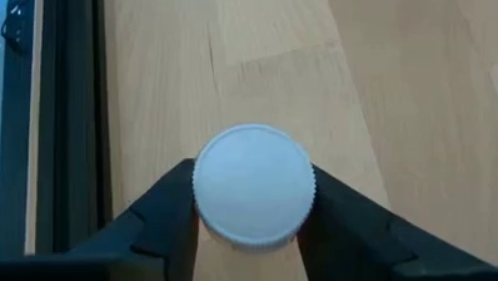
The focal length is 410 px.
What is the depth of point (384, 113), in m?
0.147
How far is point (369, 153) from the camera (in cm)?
14.3
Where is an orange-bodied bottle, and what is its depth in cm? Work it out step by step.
Pixel: (253, 186)
Endpoints: (199, 153), (306, 217)
Apparent size = √((306 - 199)² + (217 - 153)²) = 125 px
Physical size ≈ 2.6 cm
Distance = focal length · physical size / apparent size = 410 · 2.6 / 125 = 8.5 cm
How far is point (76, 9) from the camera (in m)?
0.173
